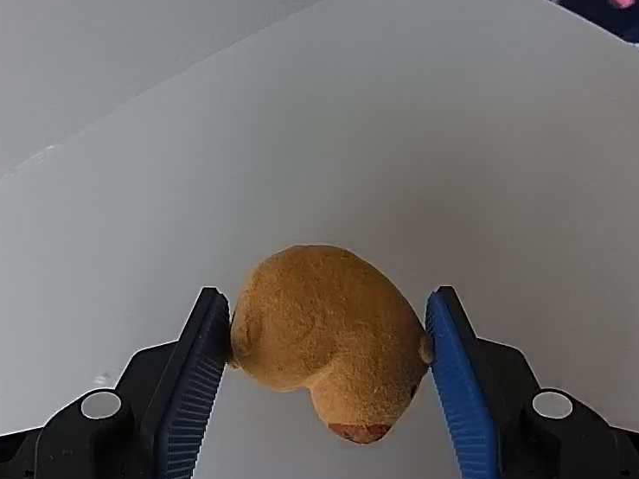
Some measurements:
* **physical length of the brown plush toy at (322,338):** 4.2 cm
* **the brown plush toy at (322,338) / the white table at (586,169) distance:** 18.3 cm
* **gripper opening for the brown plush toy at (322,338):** 3.0 cm
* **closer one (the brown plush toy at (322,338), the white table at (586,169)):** the brown plush toy
